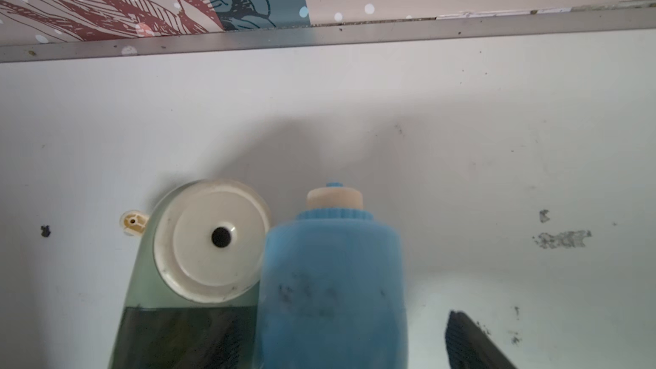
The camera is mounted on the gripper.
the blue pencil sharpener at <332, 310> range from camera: 90 millimetres
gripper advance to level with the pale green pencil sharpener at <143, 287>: 16 millimetres
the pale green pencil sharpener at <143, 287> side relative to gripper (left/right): left
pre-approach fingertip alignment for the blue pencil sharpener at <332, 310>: left 4 millimetres, up 9 millimetres
